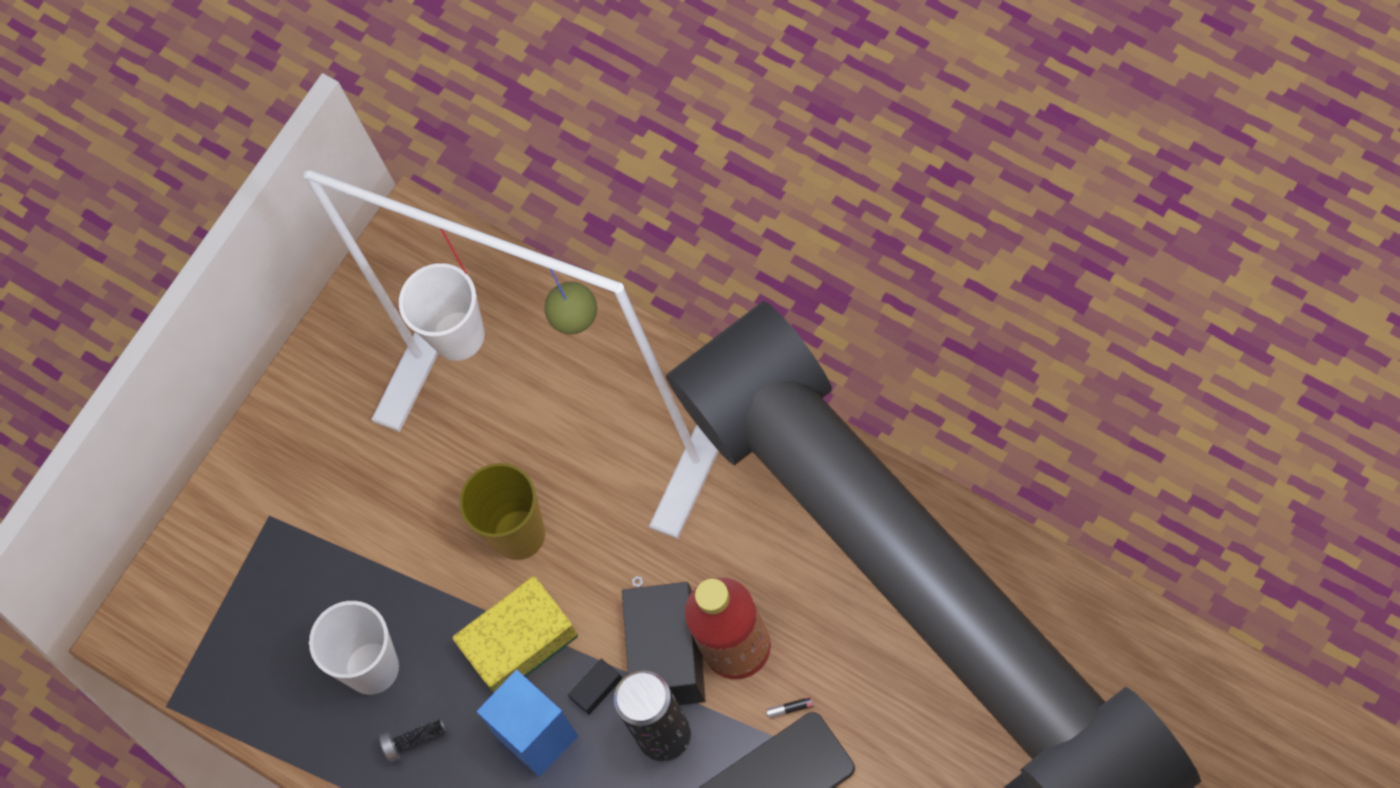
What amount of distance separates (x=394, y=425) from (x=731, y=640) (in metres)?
0.463

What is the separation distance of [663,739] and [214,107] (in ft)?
5.577

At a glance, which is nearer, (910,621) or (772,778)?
(910,621)

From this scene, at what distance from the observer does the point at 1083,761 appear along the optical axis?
292.6cm

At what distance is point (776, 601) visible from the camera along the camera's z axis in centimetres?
355.8

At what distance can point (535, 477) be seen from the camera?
11.957ft

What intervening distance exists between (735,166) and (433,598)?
1250mm

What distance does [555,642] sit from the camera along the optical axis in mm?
3549

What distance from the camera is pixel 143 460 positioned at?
3.691 m

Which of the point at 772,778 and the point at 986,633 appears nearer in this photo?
the point at 986,633

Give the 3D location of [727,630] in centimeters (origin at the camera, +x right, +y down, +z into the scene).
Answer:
(2.6, 22.1, 342.1)

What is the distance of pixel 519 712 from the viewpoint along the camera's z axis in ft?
11.370

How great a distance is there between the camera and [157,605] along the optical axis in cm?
365.8

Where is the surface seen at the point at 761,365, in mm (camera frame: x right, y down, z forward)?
(53, -25, 3150)

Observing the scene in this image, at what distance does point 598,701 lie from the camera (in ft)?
11.615

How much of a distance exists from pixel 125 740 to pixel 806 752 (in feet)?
4.440

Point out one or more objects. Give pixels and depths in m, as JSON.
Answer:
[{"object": "sponge", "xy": [516, 634], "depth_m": 3.544}, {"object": "cup", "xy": [355, 647], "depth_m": 3.599}]

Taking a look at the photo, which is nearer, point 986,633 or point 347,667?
point 986,633
